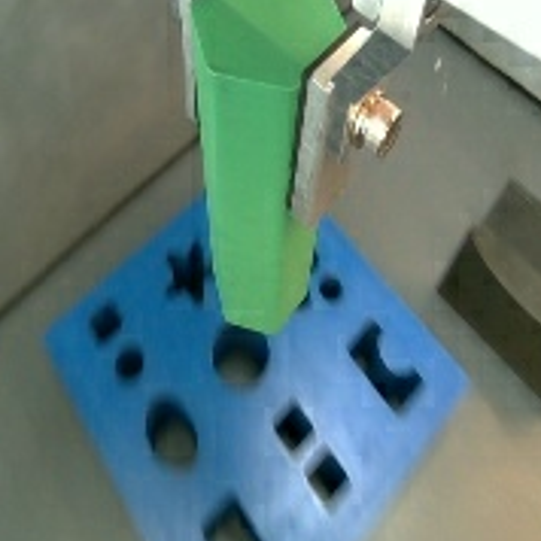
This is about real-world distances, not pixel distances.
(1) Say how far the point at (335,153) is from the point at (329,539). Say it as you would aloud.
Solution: Twenty-six centimetres
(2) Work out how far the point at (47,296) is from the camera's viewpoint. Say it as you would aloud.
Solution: Forty-two centimetres
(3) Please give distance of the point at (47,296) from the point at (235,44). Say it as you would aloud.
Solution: Thirty-seven centimetres
